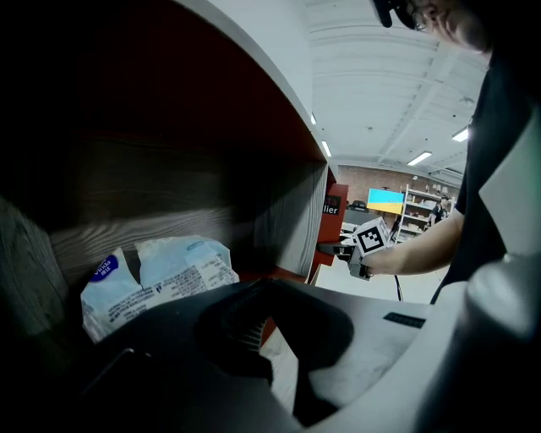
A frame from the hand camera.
Q: What's the distance to the surface at [289, 243] from the camera position?
A: 23.6 cm
Q: Range to the surface at [251, 234]?
A: 27.2 cm
Q: Say how far the surface at [281, 199] is from the surface at [170, 273].
A: 19.7 cm
Q: What depth does the camera see the surface at [281, 199] at?
A: 23.2 cm
